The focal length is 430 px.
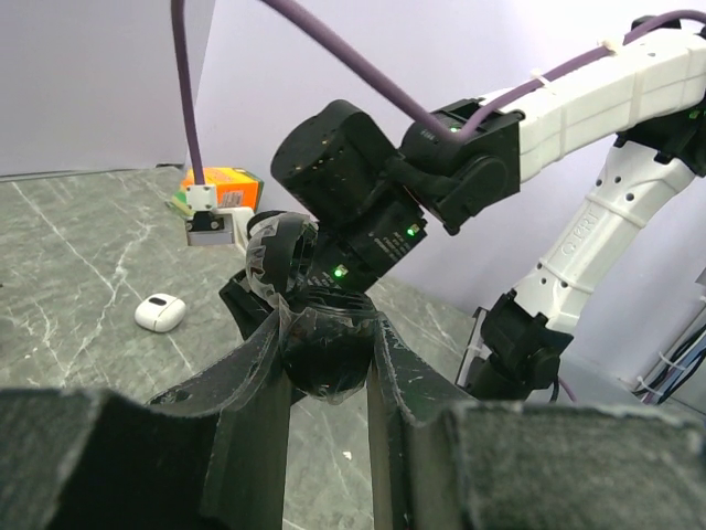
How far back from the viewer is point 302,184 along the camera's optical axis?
10.47 inches

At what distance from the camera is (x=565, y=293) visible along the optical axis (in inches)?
17.28

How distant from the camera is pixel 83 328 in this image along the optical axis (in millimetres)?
437

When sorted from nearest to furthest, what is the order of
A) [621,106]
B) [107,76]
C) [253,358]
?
[253,358] < [621,106] < [107,76]

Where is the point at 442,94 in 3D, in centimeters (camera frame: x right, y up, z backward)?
(15.4, 29.3, -72.7)

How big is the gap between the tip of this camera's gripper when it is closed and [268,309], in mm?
170

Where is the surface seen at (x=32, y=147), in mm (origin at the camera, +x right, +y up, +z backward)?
(-513, 193, -686)

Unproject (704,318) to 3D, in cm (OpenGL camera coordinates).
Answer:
(53.4, -7.7, -64.7)

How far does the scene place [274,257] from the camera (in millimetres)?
105

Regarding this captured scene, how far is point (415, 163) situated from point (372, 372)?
22.0 cm

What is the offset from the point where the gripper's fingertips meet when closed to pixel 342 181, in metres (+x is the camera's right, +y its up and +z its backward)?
(0.000, 0.071, -0.119)

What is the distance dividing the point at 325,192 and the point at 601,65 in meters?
0.238

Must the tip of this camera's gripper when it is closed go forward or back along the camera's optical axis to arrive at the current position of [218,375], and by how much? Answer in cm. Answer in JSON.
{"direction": "back", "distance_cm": 6.0}

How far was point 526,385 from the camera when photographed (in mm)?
479

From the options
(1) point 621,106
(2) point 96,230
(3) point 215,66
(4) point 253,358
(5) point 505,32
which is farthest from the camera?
(3) point 215,66

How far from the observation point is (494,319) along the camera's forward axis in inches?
19.32

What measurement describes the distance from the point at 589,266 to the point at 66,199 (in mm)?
719

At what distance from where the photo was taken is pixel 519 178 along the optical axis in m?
0.311

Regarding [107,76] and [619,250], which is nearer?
[619,250]

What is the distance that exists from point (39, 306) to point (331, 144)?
1.249 ft

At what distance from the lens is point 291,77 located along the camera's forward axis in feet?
2.699

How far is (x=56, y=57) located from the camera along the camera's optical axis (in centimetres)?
65.1

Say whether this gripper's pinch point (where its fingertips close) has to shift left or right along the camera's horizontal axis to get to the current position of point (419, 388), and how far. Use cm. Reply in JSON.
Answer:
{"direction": "right", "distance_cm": 1.9}

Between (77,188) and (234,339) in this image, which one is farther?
(77,188)

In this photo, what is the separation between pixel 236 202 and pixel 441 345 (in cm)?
44.1

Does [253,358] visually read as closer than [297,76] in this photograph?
Yes

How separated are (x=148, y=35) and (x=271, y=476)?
0.867 metres
